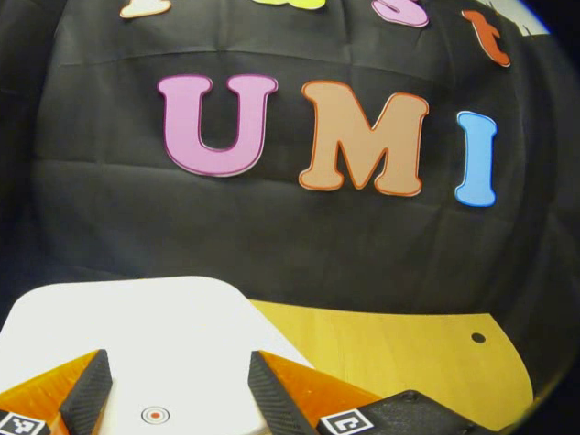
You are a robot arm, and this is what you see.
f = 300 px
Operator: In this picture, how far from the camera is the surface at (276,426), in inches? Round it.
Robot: approx. 4 in
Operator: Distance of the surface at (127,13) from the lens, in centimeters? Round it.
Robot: approx. 57 cm
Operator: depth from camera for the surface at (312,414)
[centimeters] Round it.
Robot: approx. 9 cm
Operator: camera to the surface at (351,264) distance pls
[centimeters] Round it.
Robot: approx. 78 cm
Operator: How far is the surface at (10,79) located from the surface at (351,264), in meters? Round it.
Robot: approx. 1.08 m
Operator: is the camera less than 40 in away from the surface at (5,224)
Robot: yes
